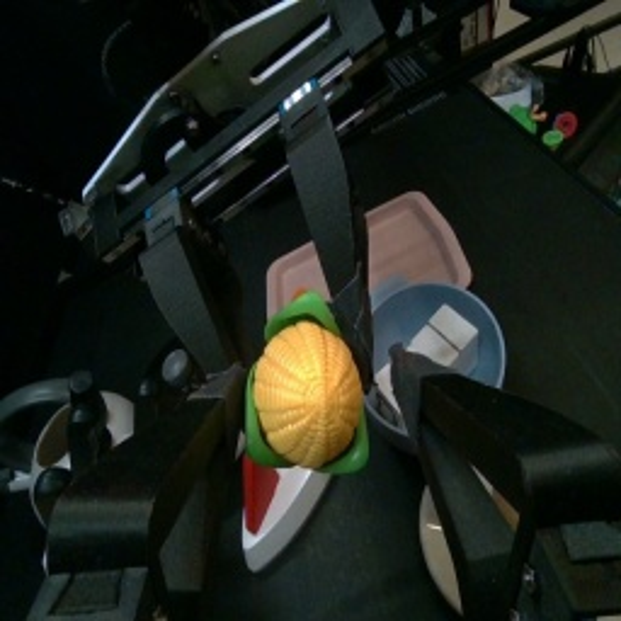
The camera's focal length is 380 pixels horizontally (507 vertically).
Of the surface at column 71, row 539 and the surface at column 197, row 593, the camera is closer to the surface at column 71, row 539.
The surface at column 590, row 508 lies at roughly 0.07 metres from the camera.
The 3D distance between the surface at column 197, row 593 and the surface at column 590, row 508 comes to 0.09 metres.
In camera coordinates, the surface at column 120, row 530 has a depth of 0.07 metres.
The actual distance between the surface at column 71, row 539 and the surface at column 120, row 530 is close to 0.01 metres.
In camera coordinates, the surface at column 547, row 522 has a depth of 0.07 metres.
